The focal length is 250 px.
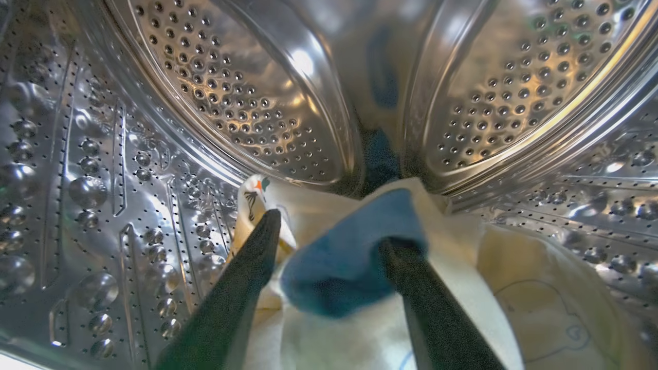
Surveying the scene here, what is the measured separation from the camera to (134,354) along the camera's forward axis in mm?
168

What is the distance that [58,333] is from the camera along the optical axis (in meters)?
0.145

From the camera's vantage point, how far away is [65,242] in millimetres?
167

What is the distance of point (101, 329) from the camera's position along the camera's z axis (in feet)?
0.534

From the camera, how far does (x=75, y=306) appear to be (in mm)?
158

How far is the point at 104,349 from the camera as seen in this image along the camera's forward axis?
0.159 m

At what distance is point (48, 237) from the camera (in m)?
0.160
